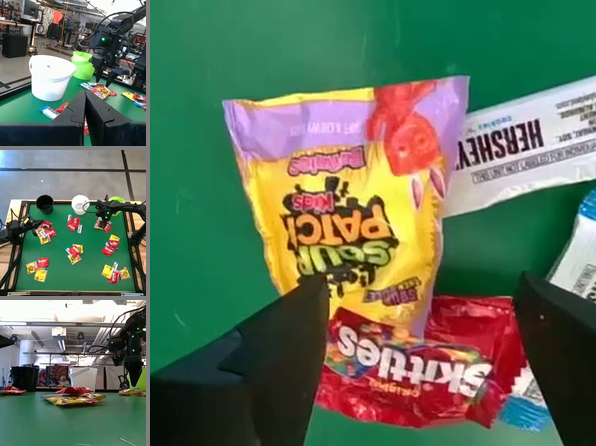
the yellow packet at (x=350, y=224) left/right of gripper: left
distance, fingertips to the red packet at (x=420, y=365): 4.8 cm
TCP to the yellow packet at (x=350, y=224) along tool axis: 1.8 cm
